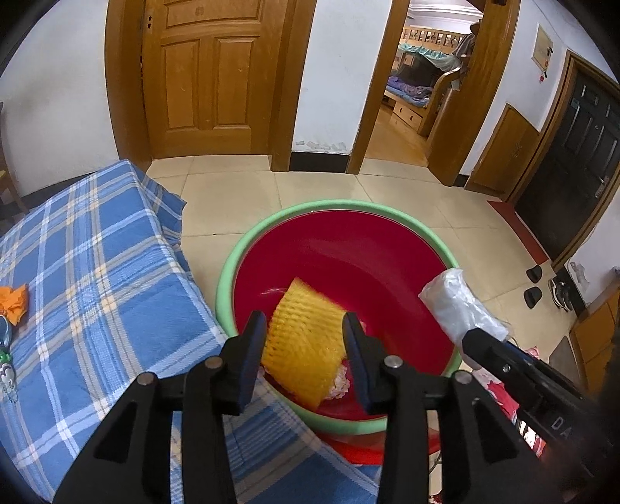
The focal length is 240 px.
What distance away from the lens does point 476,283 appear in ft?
3.193

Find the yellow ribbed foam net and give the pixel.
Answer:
(304, 341)

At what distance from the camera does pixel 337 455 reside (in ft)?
0.326

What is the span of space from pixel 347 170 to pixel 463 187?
1.136 meters

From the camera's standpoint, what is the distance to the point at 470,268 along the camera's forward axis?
103.4cm

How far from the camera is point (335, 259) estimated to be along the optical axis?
1.070 ft

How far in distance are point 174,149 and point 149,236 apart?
1385 mm

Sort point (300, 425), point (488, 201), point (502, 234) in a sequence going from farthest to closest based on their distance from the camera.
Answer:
1. point (488, 201)
2. point (502, 234)
3. point (300, 425)

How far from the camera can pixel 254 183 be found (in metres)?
1.171

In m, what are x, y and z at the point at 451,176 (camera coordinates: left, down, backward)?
(-1.137, -0.628, -1.551)

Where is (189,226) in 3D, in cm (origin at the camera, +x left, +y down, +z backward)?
(50.3, -12.9, -92.3)

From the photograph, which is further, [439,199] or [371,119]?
[439,199]

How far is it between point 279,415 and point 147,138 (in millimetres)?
1579

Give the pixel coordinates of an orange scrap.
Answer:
(16, 304)

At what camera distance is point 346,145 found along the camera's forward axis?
1234 mm

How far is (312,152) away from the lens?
122.2cm

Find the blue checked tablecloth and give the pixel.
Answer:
[89,295]

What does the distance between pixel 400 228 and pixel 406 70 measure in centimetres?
475.4

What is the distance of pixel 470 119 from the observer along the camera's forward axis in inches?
47.82

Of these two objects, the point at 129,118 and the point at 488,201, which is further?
the point at 488,201
